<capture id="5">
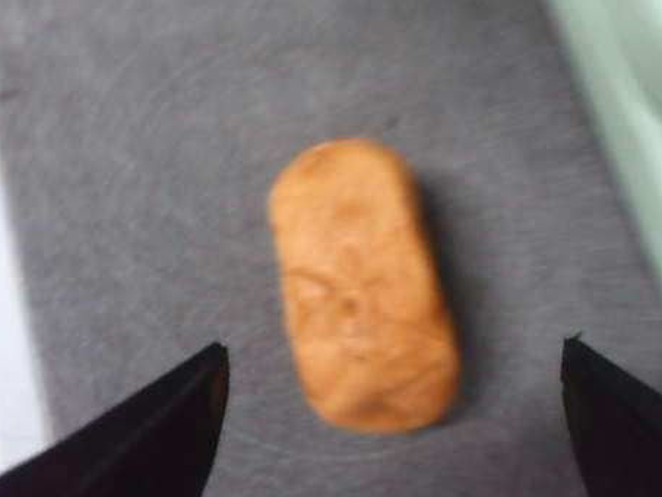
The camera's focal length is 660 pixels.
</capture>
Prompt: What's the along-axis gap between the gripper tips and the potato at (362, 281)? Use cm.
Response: 6.7 cm

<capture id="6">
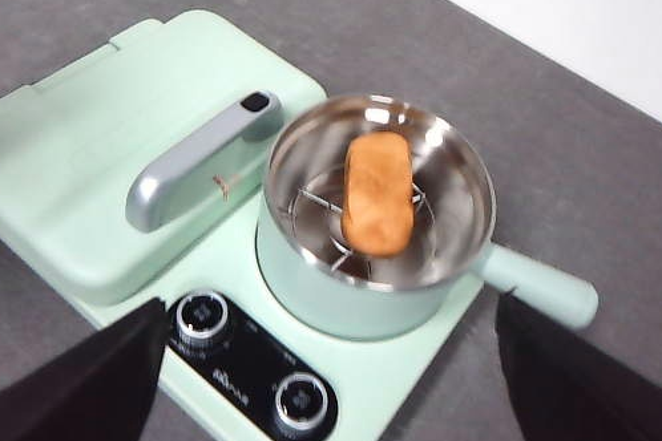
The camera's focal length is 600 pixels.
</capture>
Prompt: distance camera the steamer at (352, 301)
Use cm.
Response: 36.9 cm

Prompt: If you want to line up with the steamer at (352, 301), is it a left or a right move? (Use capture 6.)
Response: right

